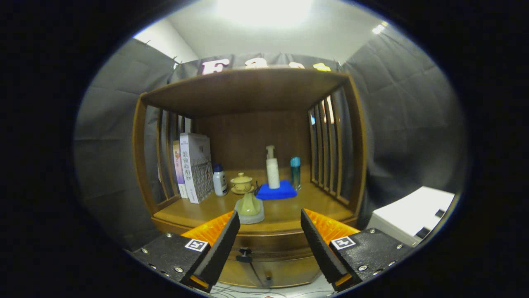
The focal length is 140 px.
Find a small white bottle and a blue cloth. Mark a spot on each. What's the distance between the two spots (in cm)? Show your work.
Small white bottle: at (219, 179), depth ≈ 44.3 cm
Blue cloth: at (267, 193), depth ≈ 42.2 cm
Gap across the image ≈ 17.2 cm
Depth gap = 44.3 − 42.2 = 2.1 cm
Distance = √(gap across the image² + depth gap²) = √(17.2² + 2.1²) = 17.3 cm
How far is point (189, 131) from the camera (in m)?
0.542
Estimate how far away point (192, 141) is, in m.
0.380
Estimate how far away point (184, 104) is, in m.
0.345
